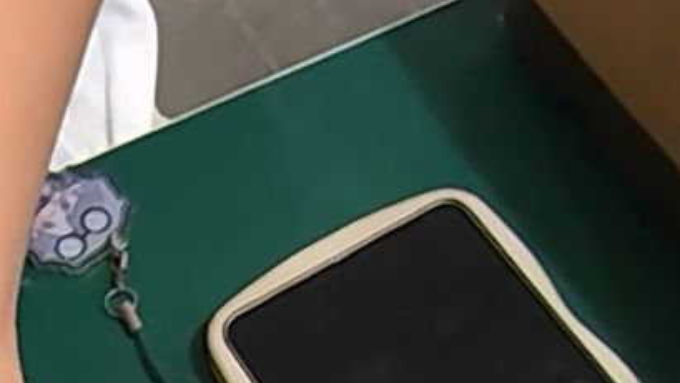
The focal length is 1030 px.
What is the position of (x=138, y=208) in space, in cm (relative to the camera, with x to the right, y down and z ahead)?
(-5.3, 0.5, 26.7)

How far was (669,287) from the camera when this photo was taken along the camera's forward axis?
0.272 metres

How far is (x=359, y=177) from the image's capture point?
284mm

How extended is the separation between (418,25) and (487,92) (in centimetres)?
3.0

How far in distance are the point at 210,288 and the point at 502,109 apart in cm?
10.3

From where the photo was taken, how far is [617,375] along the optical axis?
0.797ft

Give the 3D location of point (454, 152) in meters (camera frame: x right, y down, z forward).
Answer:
(0.032, -0.011, 0.293)

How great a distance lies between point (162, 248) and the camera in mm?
260

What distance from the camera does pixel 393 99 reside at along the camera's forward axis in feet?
0.994

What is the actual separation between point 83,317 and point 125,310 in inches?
0.41

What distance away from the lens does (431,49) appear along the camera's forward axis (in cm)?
31.0

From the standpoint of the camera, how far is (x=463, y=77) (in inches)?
12.05

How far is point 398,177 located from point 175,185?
0.061 m

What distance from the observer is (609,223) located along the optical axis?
279 mm

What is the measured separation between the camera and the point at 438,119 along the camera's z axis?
0.986ft

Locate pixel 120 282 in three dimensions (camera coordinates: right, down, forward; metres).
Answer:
(-0.055, 0.023, 0.255)
